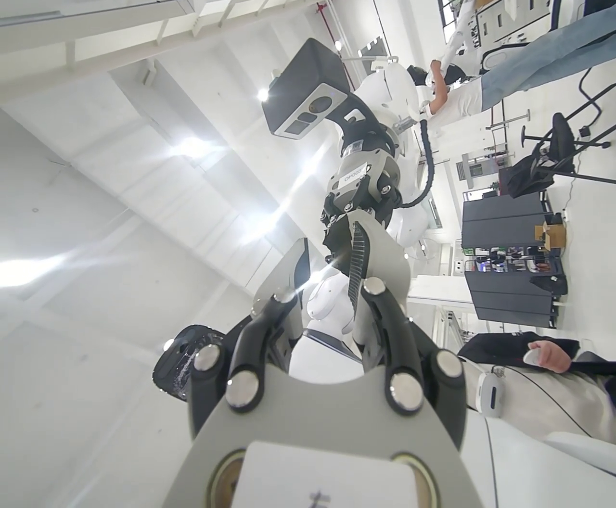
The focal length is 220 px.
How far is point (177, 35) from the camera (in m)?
3.946
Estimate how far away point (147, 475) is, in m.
3.446
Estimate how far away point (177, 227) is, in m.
3.959
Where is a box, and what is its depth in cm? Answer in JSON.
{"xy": [552, 235], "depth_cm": 347.7}
